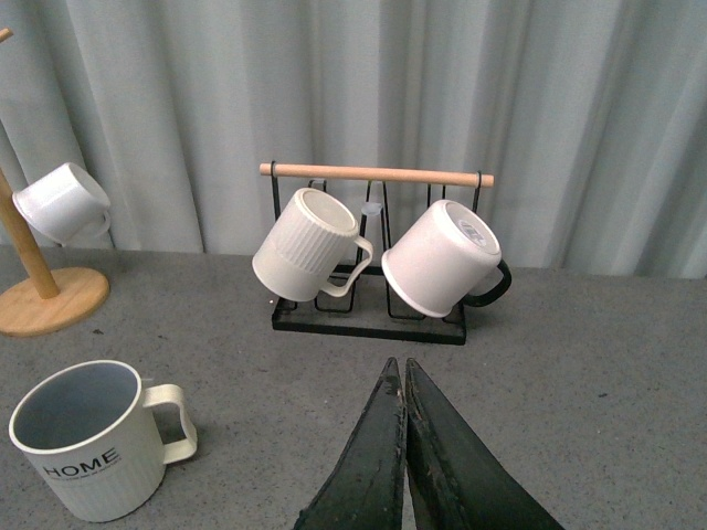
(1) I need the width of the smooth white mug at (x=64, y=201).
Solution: 8.3 cm
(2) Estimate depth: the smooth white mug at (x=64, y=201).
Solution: 47.7 cm
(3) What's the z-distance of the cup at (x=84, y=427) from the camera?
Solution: 33.7 cm
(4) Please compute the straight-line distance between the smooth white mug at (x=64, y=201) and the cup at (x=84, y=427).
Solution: 26.5 cm
